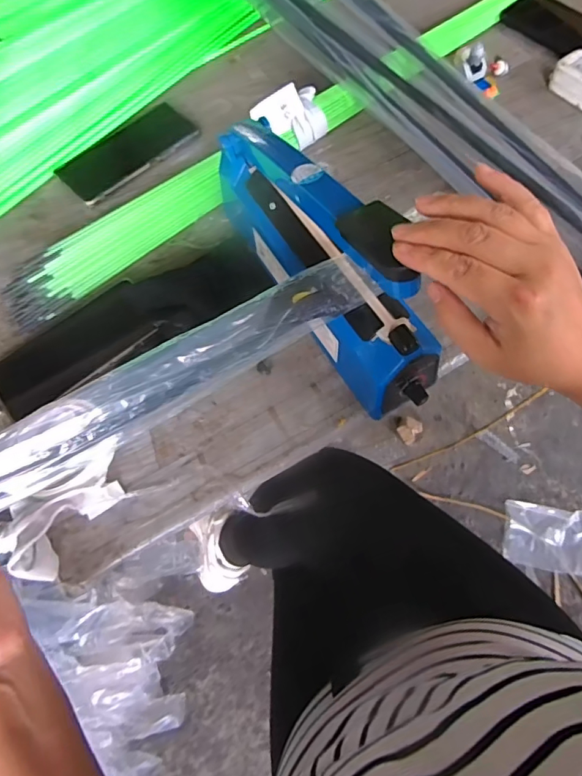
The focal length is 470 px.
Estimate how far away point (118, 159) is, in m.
0.559
